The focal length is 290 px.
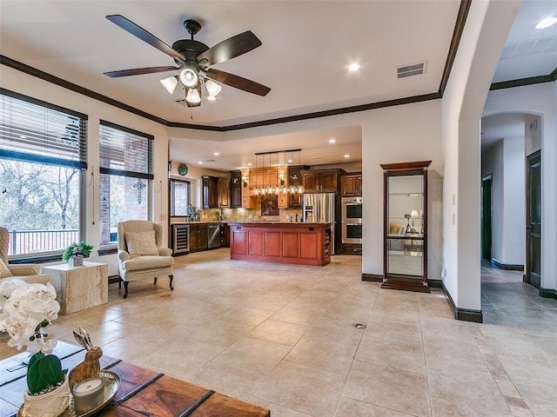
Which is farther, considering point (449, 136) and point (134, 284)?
point (134, 284)

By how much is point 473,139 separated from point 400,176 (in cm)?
155

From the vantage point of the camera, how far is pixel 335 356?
2.44m

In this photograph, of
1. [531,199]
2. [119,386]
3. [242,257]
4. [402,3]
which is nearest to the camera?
[119,386]

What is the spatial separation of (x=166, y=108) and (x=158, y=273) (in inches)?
121

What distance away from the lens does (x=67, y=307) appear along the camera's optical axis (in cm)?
348

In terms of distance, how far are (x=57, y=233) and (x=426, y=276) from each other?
18.8 ft

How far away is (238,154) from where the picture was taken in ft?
26.1

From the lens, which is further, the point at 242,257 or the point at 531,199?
the point at 242,257

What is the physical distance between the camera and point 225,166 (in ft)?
32.6

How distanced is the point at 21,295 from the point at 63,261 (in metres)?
3.83

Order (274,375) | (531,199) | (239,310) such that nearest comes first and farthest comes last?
(274,375)
(239,310)
(531,199)

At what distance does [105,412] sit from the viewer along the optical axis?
1.12 metres

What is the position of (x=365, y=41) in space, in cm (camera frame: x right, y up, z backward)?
(100, 192, -327)

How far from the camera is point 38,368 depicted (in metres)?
1.09

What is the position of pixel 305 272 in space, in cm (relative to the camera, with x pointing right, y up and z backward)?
(57, -133, -594)

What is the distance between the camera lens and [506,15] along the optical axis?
218 cm

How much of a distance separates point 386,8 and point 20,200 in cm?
502

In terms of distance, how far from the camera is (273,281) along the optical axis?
5109 millimetres

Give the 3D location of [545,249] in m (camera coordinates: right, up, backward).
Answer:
(3.92, -0.61, -4.20)

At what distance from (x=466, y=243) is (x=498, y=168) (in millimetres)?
4633

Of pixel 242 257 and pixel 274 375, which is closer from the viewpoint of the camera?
pixel 274 375

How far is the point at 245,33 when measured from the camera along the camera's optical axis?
238cm
